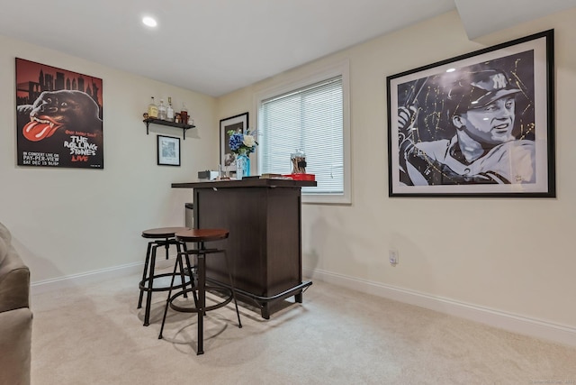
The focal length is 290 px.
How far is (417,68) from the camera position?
96.4 inches

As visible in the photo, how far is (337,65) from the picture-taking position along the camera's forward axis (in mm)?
2969

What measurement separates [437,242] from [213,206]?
196cm

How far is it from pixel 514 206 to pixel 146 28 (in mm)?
3239

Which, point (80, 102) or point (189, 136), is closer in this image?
point (80, 102)

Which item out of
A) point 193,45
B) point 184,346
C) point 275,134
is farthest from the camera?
point 275,134

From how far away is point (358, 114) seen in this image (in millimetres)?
2828

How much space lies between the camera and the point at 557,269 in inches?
74.2

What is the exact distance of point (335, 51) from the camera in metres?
2.96

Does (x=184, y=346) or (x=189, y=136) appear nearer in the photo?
(x=184, y=346)

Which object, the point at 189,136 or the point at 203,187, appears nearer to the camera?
the point at 203,187

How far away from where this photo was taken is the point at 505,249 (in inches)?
81.5

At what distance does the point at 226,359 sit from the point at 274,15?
2.51 meters

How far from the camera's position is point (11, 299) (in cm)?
112

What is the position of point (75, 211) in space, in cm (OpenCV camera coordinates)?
(-224, 20, 304)

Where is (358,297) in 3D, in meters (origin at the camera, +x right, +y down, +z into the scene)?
(0.64, 0.96, 2.64)

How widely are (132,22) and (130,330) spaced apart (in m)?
2.43

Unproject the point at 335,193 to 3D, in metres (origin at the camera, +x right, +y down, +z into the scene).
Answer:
(0.50, 0.01, 3.08)

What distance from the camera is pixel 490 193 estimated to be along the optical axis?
6.91 ft

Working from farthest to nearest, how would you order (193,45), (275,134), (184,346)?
1. (275,134)
2. (193,45)
3. (184,346)

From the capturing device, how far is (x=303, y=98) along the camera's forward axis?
338cm

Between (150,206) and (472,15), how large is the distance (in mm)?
3674

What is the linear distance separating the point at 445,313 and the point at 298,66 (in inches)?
112
